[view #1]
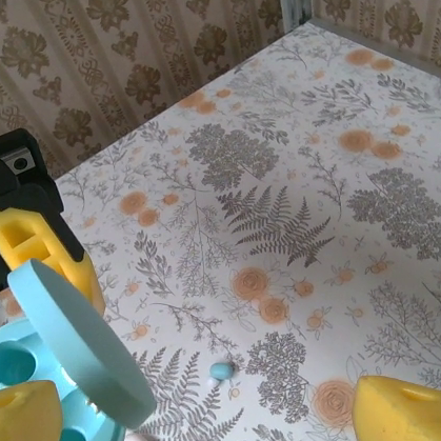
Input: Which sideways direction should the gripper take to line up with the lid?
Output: left
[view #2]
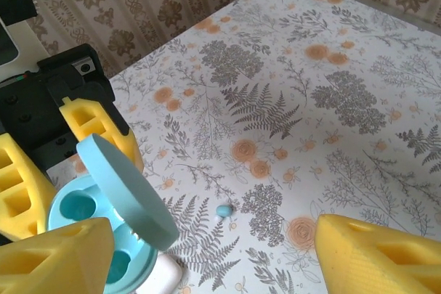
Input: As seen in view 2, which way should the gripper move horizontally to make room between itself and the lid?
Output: right
